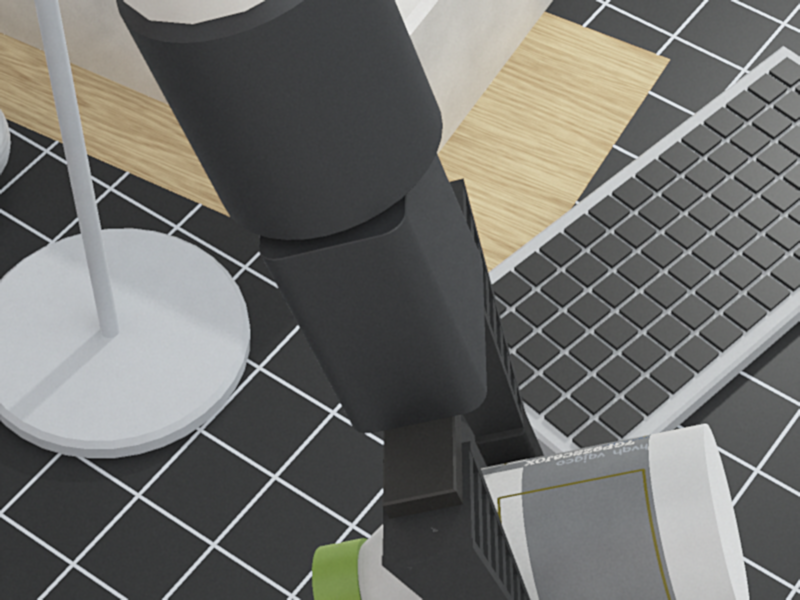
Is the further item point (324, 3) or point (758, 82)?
point (758, 82)

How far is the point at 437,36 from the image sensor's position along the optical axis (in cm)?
101.2

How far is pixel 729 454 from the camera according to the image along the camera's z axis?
3.165ft

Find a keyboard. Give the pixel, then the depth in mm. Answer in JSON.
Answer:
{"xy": [663, 273], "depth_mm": 1014}

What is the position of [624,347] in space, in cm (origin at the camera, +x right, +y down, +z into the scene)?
(11.5, 2.4, 98.8)

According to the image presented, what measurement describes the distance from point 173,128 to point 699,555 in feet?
2.150

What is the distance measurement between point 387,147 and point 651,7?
31.00 inches

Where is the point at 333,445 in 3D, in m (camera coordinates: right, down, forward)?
(-0.033, 0.073, 0.968)

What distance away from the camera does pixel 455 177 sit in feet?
3.535

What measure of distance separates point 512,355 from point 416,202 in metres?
0.561

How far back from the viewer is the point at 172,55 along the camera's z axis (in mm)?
381

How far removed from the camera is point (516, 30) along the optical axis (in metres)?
1.126

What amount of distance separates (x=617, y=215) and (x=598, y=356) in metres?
0.095

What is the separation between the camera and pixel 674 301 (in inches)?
39.52

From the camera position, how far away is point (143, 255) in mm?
1025

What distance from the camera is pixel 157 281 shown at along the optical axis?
1014mm

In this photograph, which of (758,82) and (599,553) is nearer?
(599,553)

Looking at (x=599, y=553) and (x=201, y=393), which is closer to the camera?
(x=599, y=553)
